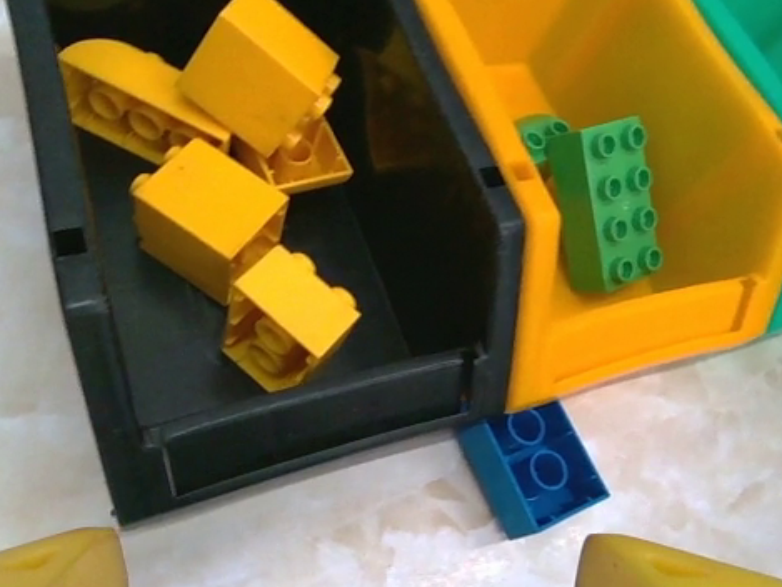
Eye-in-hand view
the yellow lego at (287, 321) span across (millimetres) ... 32
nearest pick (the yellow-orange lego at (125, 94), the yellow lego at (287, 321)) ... yellow lego
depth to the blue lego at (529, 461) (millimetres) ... 215
